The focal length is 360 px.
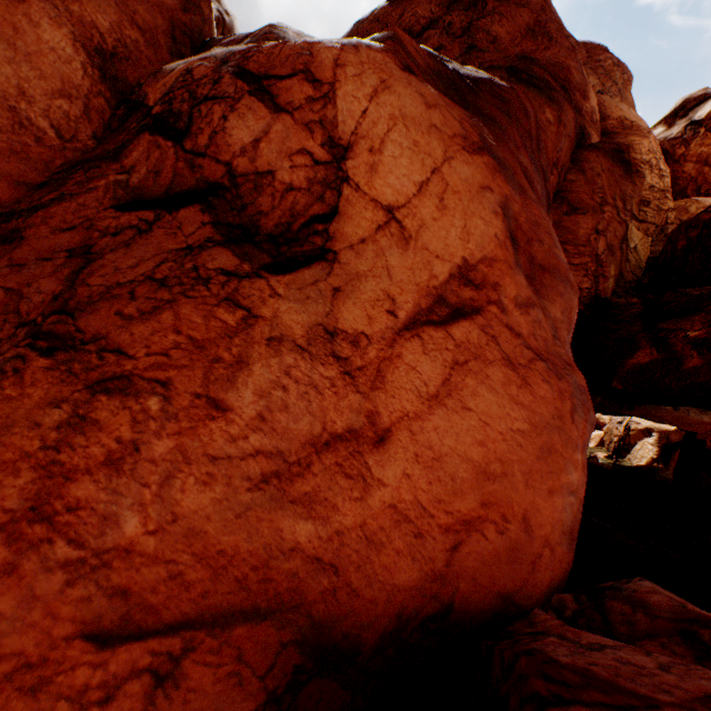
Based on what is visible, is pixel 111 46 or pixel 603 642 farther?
pixel 111 46

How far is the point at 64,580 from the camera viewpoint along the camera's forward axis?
13.7ft

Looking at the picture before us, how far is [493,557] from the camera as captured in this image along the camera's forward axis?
22.6 feet

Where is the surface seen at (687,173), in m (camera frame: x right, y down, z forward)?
(26.35, -14.43, 28.25)

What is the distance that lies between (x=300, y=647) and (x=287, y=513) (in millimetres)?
2144

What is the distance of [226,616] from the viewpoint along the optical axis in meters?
4.89

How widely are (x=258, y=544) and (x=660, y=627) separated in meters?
7.62

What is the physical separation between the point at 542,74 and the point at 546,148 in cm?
462

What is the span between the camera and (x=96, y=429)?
16.0 ft

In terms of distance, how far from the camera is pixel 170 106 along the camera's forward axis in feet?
27.3

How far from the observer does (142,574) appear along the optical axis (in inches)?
178

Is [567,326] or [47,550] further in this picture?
[567,326]

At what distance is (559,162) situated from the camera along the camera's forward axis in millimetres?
19422

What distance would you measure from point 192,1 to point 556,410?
16.1m

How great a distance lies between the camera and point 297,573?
18.0 feet

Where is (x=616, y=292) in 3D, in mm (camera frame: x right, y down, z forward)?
(15733, -3791, 21469)

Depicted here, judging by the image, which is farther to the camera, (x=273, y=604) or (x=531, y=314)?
(x=531, y=314)

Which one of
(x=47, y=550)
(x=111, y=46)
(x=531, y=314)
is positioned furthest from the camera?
(x=111, y=46)

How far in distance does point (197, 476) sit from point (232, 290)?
10.2ft

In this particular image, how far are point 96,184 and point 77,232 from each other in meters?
1.44

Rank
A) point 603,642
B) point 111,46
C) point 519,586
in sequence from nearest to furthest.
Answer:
point 603,642, point 519,586, point 111,46

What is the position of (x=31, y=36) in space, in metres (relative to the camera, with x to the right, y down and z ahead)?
(-7.65, -7.55, 8.40)

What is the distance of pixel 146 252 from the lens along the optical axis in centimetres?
686
